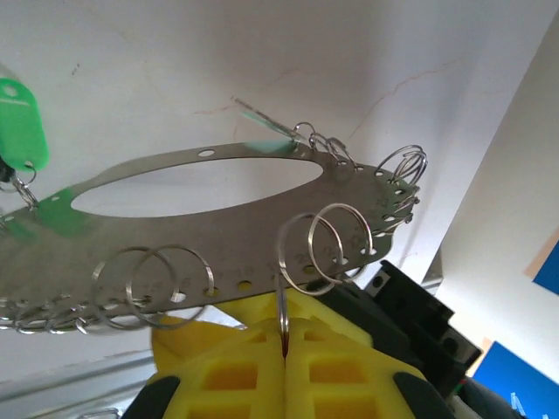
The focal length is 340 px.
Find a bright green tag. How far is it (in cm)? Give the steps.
Location: (19, 122)
Edge pixels: (24, 85), (24, 170)
Apparent size = 170 − 85 = 85 px
Real size ≈ 4.7 cm
Distance = focal length × real size ÷ apparent size = 340 × 4.7 ÷ 85 = 18.8 cm
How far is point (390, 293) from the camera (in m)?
0.15
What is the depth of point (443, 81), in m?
0.39
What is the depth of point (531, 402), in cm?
55.4
